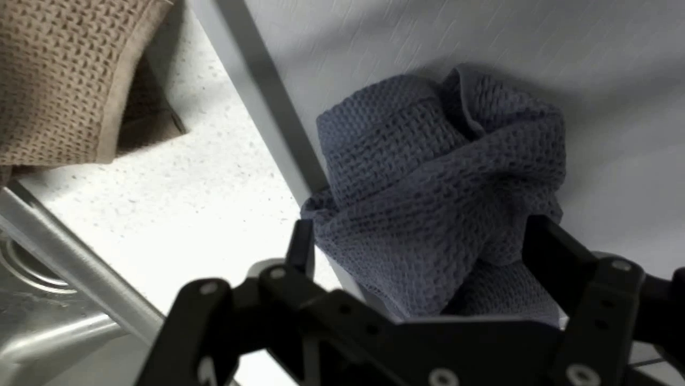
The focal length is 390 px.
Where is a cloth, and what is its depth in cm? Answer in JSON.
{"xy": [439, 204], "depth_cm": 16.5}
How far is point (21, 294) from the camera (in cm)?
50.2
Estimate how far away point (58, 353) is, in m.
0.502
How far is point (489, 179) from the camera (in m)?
0.169
